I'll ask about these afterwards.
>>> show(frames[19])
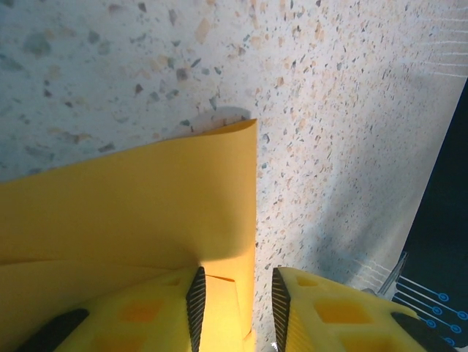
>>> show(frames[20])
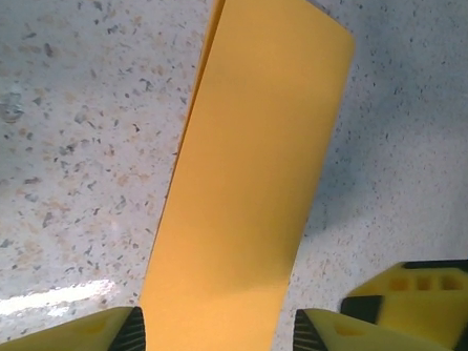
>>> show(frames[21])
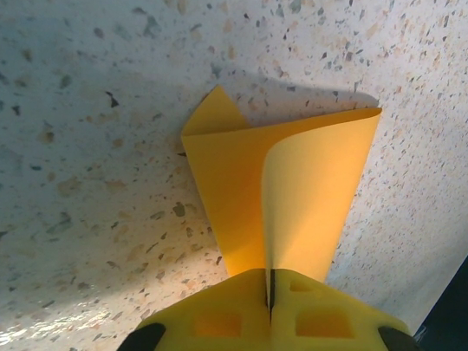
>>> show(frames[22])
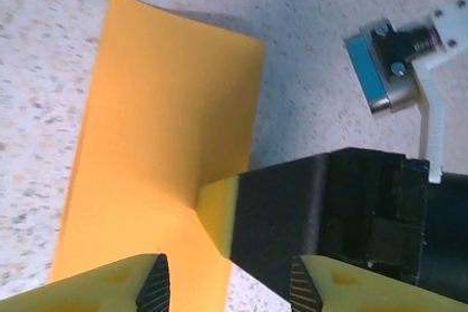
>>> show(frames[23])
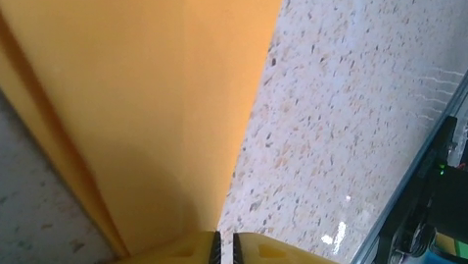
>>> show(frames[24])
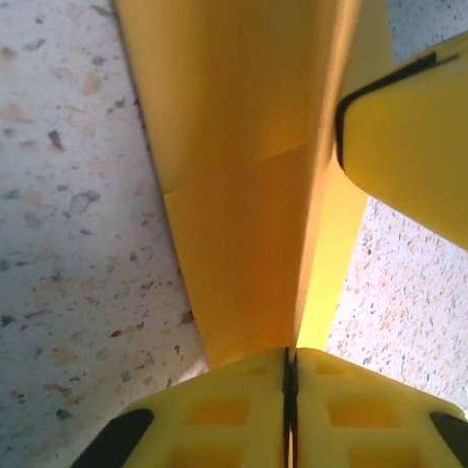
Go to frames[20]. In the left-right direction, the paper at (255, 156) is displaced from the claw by 1.7cm right.
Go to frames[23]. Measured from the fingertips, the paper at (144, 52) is 5.4cm away.
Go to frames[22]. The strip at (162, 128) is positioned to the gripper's left.
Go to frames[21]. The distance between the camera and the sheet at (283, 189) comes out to 10.7cm.
